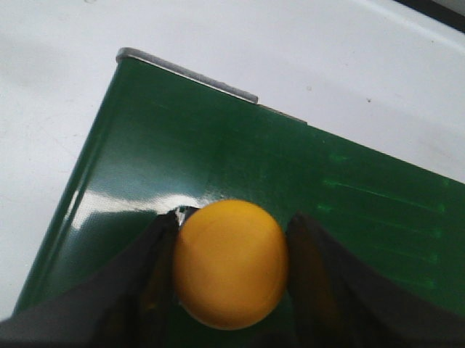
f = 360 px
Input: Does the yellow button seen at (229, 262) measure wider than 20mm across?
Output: Yes.
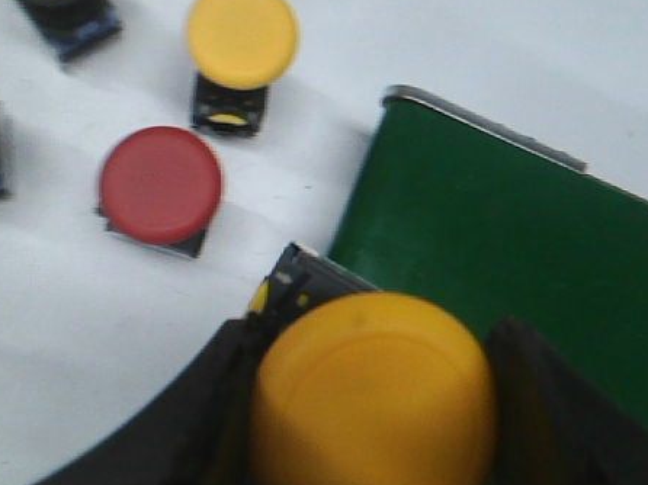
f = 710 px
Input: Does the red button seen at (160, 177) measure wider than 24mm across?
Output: Yes.
